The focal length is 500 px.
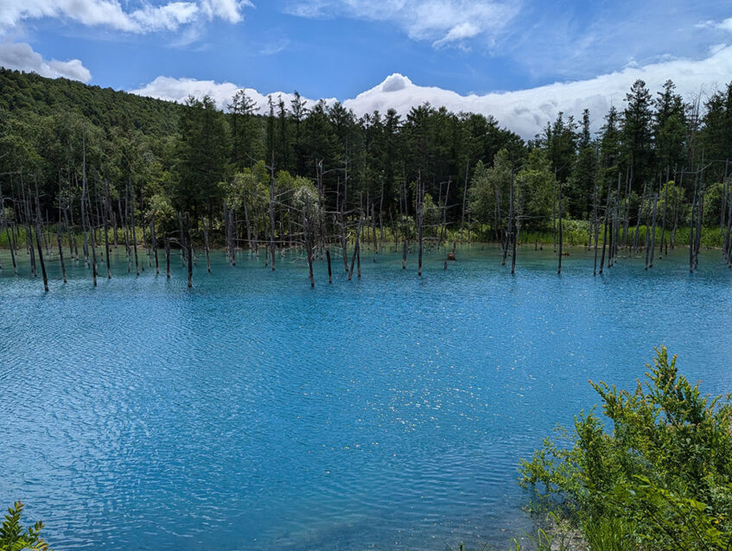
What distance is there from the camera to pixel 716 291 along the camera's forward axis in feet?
101

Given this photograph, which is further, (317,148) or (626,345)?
(317,148)

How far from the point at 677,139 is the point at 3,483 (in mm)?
69569

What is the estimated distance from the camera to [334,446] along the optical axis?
11.5 m

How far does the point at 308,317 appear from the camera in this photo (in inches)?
1003

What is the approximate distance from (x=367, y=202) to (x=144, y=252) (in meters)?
27.0

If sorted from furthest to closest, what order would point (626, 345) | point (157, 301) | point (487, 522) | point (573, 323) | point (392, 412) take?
point (157, 301) > point (573, 323) > point (626, 345) > point (392, 412) > point (487, 522)

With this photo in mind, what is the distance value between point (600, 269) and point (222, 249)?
134ft

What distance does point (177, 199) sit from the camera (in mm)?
54898

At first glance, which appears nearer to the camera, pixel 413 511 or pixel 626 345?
pixel 413 511

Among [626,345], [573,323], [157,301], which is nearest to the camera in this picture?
[626,345]

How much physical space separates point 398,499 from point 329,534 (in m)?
1.62

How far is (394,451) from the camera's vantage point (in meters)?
11.1

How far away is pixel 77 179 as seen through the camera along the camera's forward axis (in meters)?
61.0

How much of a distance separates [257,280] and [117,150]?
143ft

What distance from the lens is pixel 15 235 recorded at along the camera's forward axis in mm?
55236

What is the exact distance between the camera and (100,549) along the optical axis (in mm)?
7510

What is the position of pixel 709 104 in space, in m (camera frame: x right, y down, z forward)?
(42.95, -21.47, 65.74)

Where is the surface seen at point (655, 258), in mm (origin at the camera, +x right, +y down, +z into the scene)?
(27109, -1530, 48416)

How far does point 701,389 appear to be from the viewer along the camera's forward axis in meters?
14.7

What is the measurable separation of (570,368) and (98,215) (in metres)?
59.4

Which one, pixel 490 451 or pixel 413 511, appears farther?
pixel 490 451

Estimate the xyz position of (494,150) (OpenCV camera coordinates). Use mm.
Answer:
(20143, -19600, 80309)
